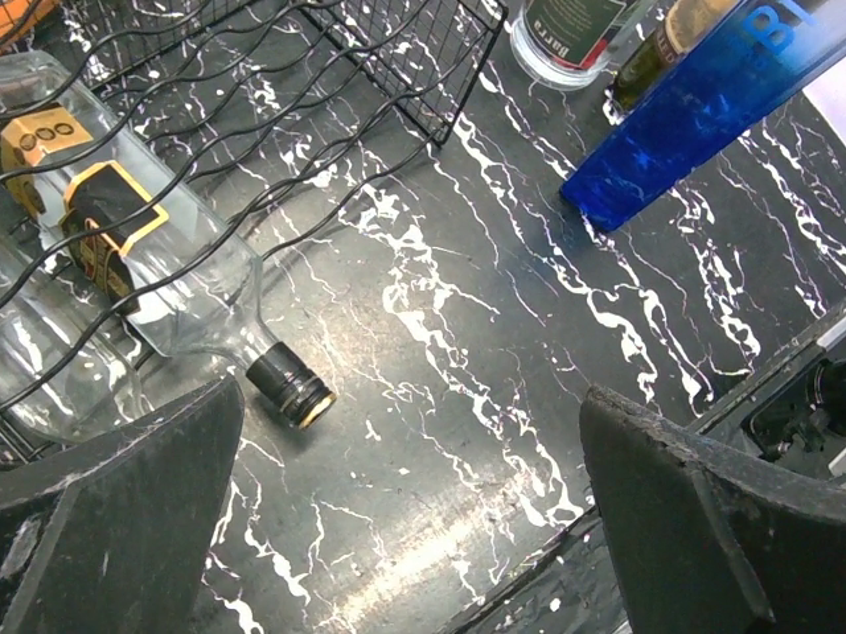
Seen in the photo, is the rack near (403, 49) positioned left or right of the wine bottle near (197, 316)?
right
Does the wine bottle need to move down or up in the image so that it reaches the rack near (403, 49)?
up
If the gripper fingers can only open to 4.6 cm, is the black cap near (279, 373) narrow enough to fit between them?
yes
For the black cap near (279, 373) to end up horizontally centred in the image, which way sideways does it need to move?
right
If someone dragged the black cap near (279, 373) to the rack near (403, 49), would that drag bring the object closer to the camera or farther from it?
farther
